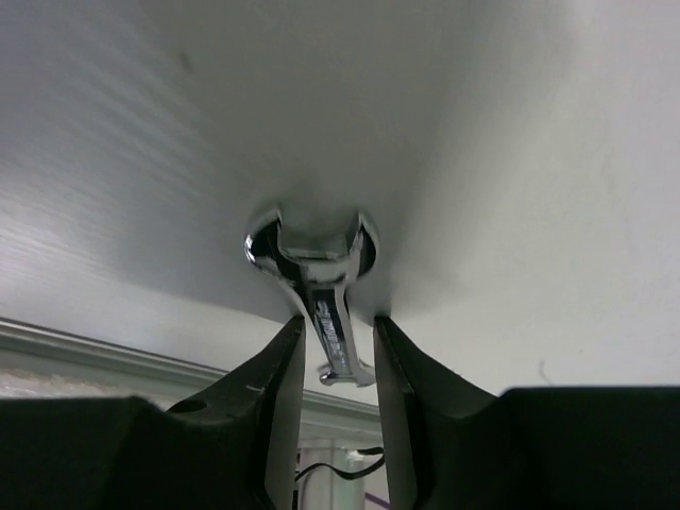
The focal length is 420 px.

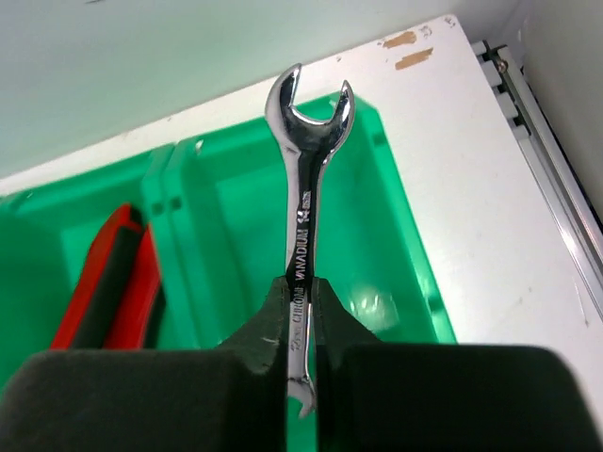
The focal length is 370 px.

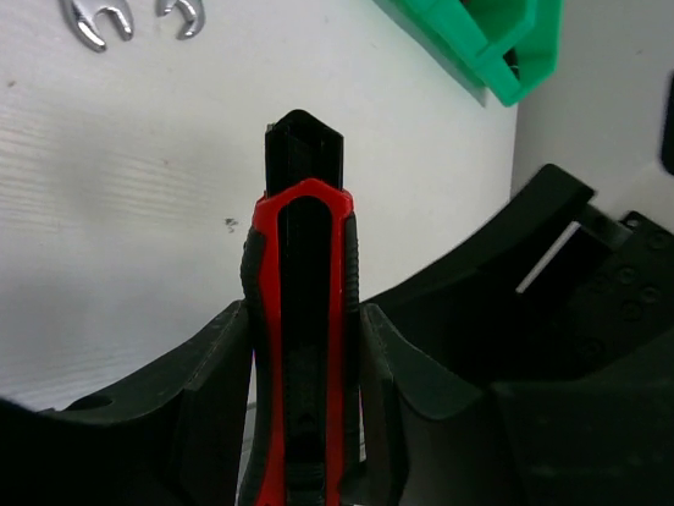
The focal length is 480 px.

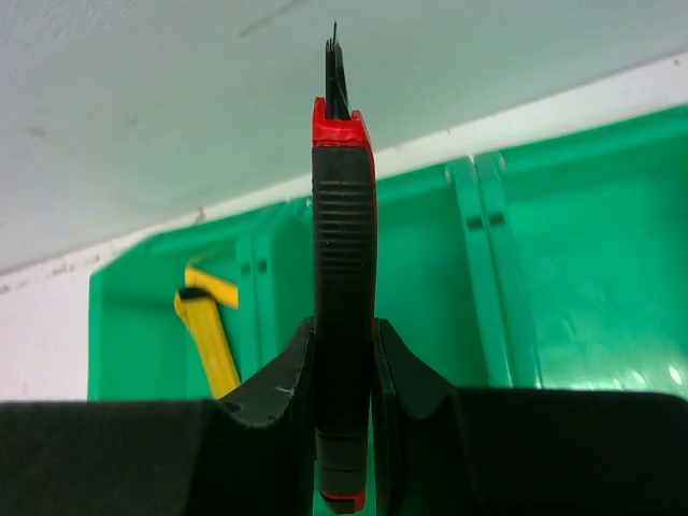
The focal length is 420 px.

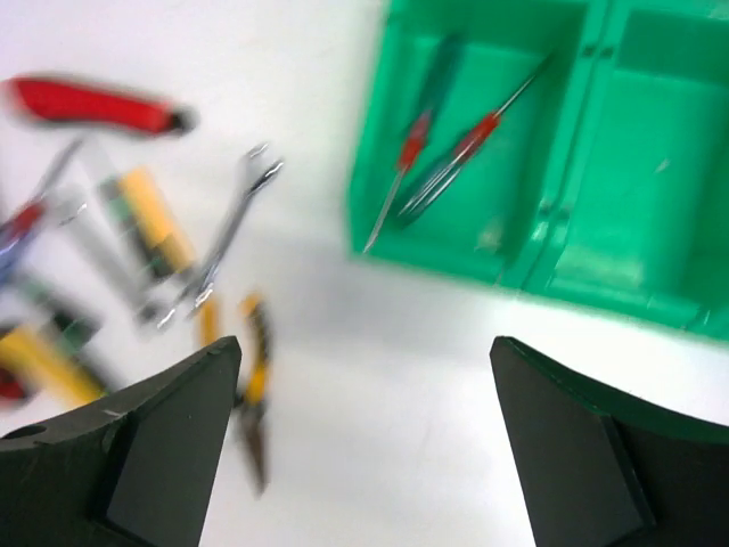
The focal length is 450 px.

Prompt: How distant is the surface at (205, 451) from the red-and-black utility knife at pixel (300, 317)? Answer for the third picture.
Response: 2.2 inches

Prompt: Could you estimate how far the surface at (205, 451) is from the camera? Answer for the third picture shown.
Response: Its depth is about 3.2 inches.

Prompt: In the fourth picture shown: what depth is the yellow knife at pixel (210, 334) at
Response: About 12.0 inches from the camera.

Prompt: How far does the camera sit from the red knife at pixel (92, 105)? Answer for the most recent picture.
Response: It's about 13.9 inches away.

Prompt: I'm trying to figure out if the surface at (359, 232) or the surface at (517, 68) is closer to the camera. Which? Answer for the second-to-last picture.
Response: Closer: the surface at (359, 232)

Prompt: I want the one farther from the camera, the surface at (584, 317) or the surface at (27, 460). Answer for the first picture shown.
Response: I think the surface at (584, 317).

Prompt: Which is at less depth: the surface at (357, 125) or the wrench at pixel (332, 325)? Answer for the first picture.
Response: The surface at (357, 125), by the look of it.

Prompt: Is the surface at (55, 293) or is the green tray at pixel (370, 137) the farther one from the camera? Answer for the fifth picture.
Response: The surface at (55, 293) is deeper.

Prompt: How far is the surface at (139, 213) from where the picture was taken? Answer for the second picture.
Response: About 10.1 inches.

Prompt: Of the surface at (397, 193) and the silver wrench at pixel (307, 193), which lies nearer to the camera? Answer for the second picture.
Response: Going with the silver wrench at pixel (307, 193).

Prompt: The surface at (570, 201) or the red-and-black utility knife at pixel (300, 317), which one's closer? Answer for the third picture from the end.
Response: Going with the red-and-black utility knife at pixel (300, 317).

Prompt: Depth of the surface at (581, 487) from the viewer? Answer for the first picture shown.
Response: The depth is 1.2 inches.

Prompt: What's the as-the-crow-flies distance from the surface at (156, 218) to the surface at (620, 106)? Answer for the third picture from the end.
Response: About 27.5 inches apart.

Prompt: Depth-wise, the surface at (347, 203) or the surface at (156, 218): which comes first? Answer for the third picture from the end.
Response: The surface at (347, 203), it seems.

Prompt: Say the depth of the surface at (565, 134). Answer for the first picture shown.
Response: Around 2.6 inches.

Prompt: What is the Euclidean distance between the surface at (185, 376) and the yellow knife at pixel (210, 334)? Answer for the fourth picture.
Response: 1.6 inches or so.

